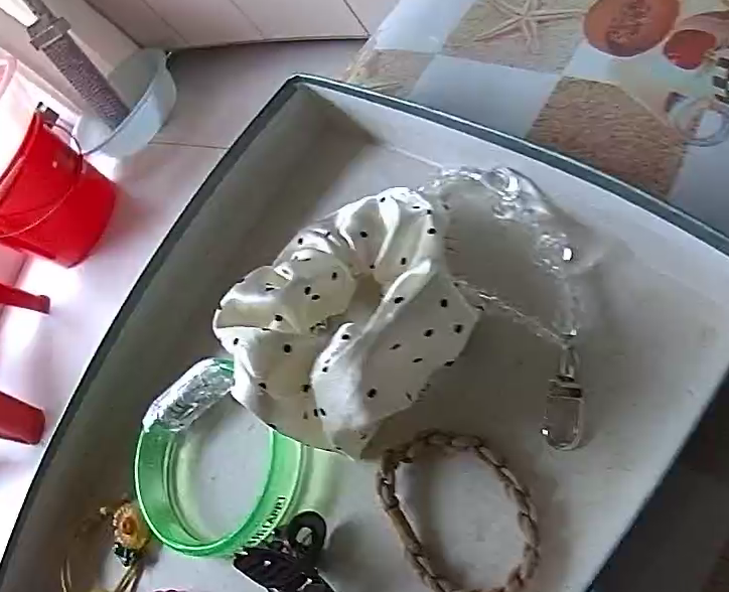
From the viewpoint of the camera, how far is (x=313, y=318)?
197 millimetres

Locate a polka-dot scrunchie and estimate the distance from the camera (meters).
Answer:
(355, 303), 0.206 meters

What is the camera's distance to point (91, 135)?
150.4 centimetres

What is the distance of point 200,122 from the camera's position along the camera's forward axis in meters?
1.407

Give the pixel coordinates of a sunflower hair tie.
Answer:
(114,555)

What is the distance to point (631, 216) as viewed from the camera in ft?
0.588

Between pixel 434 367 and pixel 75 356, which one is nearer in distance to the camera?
pixel 434 367

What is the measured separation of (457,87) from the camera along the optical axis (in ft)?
0.876

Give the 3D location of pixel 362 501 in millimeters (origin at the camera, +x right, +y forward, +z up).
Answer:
(-1, 201, -69)

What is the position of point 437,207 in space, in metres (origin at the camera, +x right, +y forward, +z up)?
(0.024, 0.208, 0.030)

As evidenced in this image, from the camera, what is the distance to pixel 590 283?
0.645 feet

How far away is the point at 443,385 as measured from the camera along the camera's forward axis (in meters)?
0.204

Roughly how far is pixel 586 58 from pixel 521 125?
0.150 ft

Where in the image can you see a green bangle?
[220, 479]

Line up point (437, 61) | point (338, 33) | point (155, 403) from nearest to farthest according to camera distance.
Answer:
point (155, 403) < point (437, 61) < point (338, 33)

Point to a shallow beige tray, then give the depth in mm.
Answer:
(688, 343), 175 mm

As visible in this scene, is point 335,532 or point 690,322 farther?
point 335,532

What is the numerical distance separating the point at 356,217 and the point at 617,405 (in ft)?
0.355

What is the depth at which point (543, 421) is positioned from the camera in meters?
0.185

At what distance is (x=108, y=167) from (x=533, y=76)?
1530mm

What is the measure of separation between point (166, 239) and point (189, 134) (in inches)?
49.48
